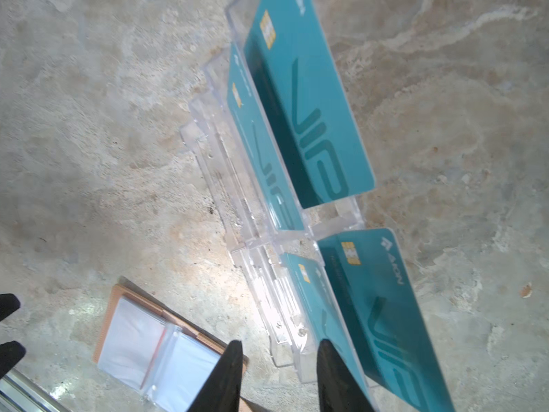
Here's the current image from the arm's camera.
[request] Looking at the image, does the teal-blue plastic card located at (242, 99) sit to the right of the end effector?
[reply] nope
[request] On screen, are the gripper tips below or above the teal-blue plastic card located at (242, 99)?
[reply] below
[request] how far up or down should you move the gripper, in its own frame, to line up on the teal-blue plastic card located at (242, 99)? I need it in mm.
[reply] 87 millimeters up
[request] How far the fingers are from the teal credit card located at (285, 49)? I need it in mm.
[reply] 117 millimeters
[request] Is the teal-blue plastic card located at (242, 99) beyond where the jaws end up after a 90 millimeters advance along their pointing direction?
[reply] nope
